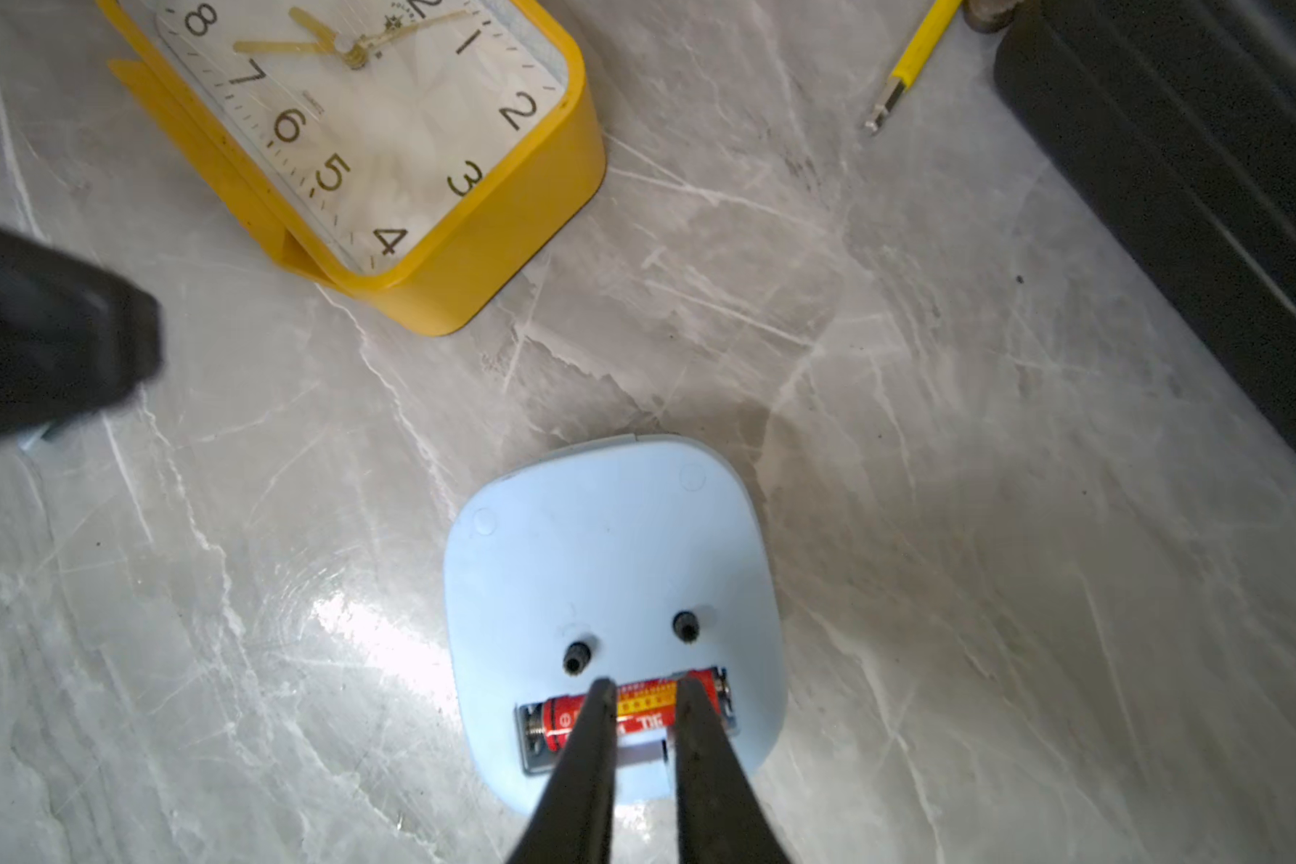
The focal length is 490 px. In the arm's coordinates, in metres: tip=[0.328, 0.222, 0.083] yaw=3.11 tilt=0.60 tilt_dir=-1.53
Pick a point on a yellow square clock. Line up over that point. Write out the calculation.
Yellow square clock: pixel (385, 127)
Where the gripper would land: (650, 651)
Offset right in the picture ~ -0.086 m
Offset up in the picture ~ 0.147 m
Picture right, in the arm's axes = (cos(yaw), sin(yaw)) = (cos(3.11), sin(3.11)) = (-1.000, 0.032)
Picture up, in the arm's axes = (-sin(yaw), cos(yaw)) = (-0.032, -1.000)
Move = offset right * picture right + offset up * picture up = -0.086 * (-1.000, 0.032) + 0.147 * (-0.032, -1.000) = (0.081, -0.150) m
Goal = tip + move = (0.328, 0.222) + (0.081, -0.150) = (0.409, 0.072) m
Distance to move = sqrt(0.081**2 + (-0.150)**2) = 0.170 m
Already lined up (within 0.02 m)? 0.170 >= 0.02, so no
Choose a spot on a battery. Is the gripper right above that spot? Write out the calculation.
Battery: pixel (646, 702)
Where the gripper would land: (650, 651)
Offset right in the picture ~ -0.001 m
Offset up in the picture ~ -0.012 m
Picture right, in the arm's axes = (cos(yaw), sin(yaw)) = (cos(3.11), sin(3.11)) = (-1.000, 0.032)
Picture up, in the arm's axes = (-sin(yaw), cos(yaw)) = (-0.032, -1.000)
Move = offset right * picture right + offset up * picture up = -0.001 * (-1.000, 0.032) + (-0.012) * (-0.032, -1.000) = (0.001, 0.012) m
Goal = tip + move = (0.328, 0.222) + (0.001, 0.012) = (0.329, 0.234) m
Distance to move = sqrt(0.001**2 + 0.012**2) = 0.012 m
Lined up (within 0.02 m)? 0.012 < 0.02, so yes
